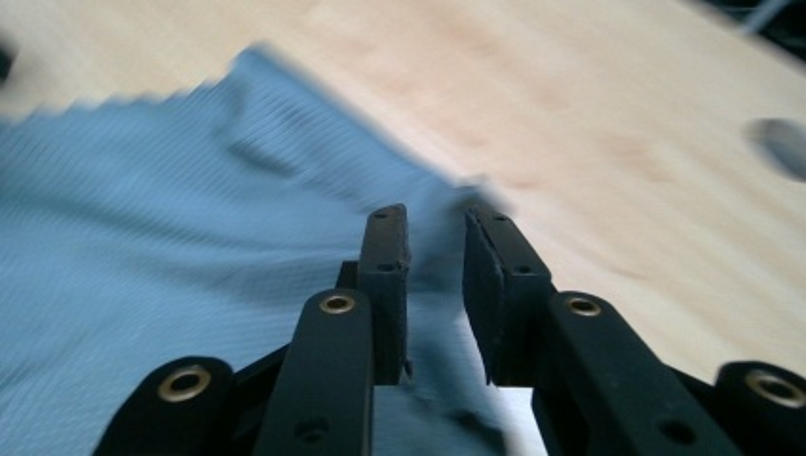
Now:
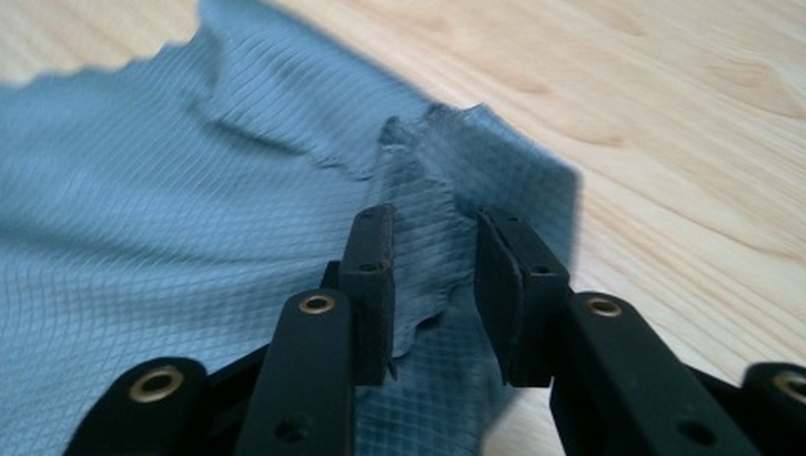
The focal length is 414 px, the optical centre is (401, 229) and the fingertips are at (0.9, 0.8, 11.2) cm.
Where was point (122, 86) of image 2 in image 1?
[165, 115]
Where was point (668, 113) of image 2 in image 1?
[571, 168]
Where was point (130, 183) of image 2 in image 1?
[171, 184]
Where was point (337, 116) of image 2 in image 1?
[321, 153]
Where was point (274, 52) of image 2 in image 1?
[283, 100]
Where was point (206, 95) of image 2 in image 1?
[228, 126]
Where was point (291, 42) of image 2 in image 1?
[295, 95]
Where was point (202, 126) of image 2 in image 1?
[224, 147]
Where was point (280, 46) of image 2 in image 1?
[287, 97]
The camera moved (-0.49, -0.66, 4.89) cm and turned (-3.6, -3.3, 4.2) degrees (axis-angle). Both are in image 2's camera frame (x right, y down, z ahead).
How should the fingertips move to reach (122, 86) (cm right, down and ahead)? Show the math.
Match in image 1: (165, 115)
Lens distortion: small
Corrected for the turn = (165, 115) rotated by (3.6, 3.3, -4.2) degrees = (183, 107)
Disparity in x = 183 - 122 = 61 px
Pixels from centre = 183 - 401 = -218 px
Depth = (focal length × move right - pixels from centre × move ahead) / disparity = (414 × (-0.49) - (-218) × 4.89) / 61 = (-202.86 - (-1066.02)) / 61 = 863.16 / 61 = 14.2 cm
Right of the camera ≈ -9.7 cm
Down from the camera ≈ -5.0 cm
From the fingertips = (right, down, depth) - fingertips = (-9.7, -5.0, 14.2) - (0.9, 0.8, 11.2) = (-10.6, -5.8, 3.0) cm
Would closing now pinch that exact spot? no
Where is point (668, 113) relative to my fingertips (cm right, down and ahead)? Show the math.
Match in image 1: (571, 168)
Lens distortion: small
Corrected for the turn = (571, 168) rotated by (3.6, 3.3, -4.2) degrees = (596, 125)
Disparity in x = 596 - 668 = -72 px
Pixels from centre = 596 - 401 = 195 px
Depth = (focal length × move right - pixels from centre × move ahead) / disparity = (414 × (-0.49) - 195 × 4.89) / (-72) = (-202.86 - 953.55) / (-72) = -1156.41 / (-72) = 16.1 cm
Right of the camera = (x - centre x) × depth / focal length = (668 - 401) × 16.1 / 414 = 10.4 cm
Down from the camera = (y - centre y) × depth / focal length = (113 - 229) × 16.1 / 414 = -4.5 cm
From the fingertips = (right, down, depth) - fingertips = (10.4, -4.5, 16.1) - (0.9, 0.8, 11.2) = (9.5, -5.3, 4.9) cm
Would closing now pinch that exact spot? no
